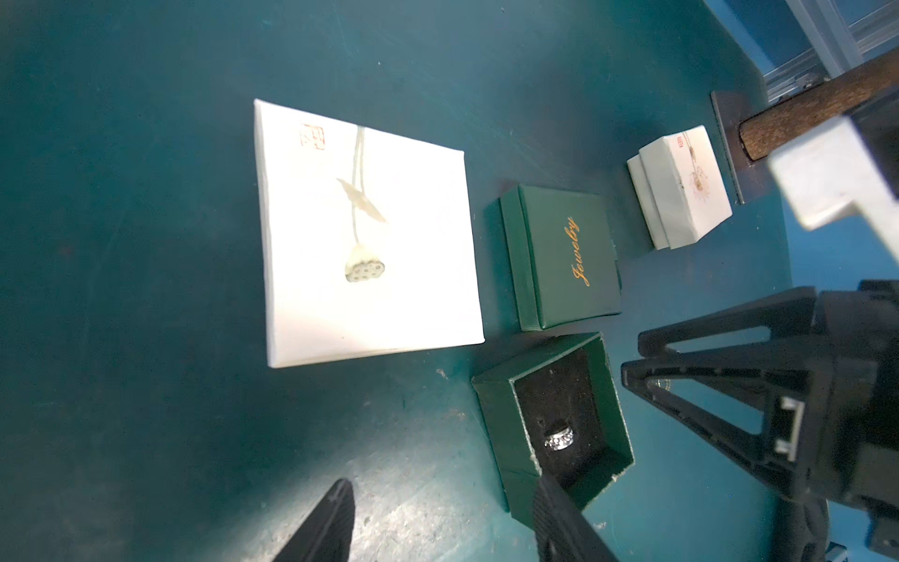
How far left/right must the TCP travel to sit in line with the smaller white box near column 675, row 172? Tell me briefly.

About 7.4 inches right.

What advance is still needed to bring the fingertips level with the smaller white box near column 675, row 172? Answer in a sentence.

That'd be 8.2 inches.

